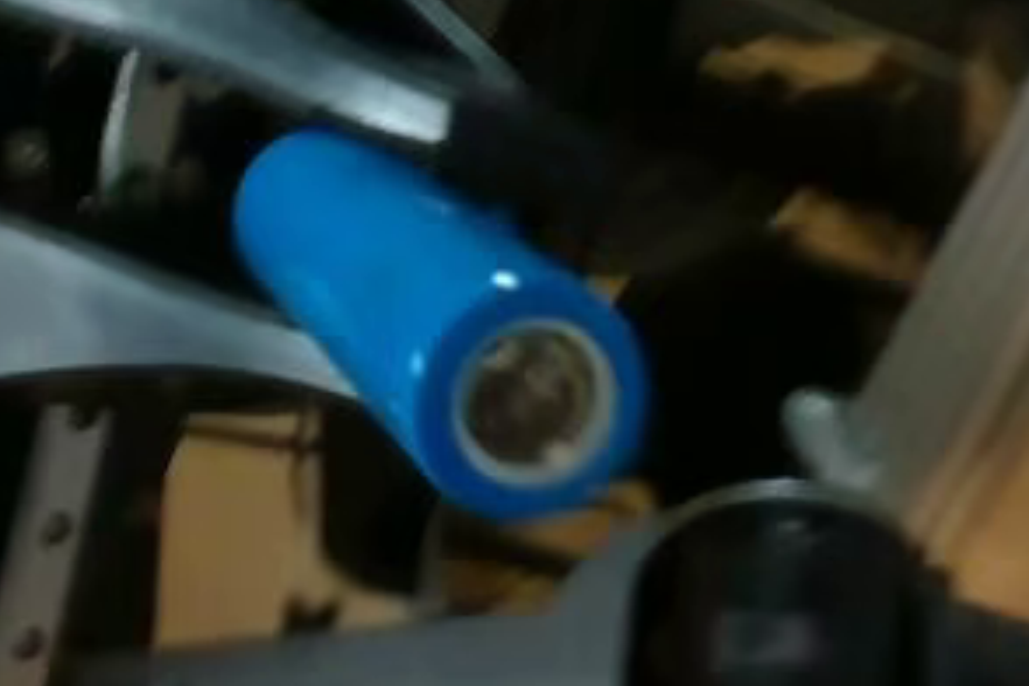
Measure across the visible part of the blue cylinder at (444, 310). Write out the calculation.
Actual size ≈ 2.0 cm
Edges: (353, 389), (525, 241)
Apparent size = sqrt((525 - 353)^2 + (389 - 241)^2) = 227 px
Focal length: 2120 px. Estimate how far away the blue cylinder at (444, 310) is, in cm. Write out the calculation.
Depth = focal length * actual size / apparent size = 2120 * 2.0 / 227 = 18.7 cm
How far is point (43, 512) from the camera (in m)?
0.269
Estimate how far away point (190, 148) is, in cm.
25.9
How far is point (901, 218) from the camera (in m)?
1.919
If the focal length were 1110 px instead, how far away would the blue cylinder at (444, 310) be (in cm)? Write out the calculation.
Depth = focal length * actual size / apparent size = 1110 * 2.0 / 227 = 9.8 cm
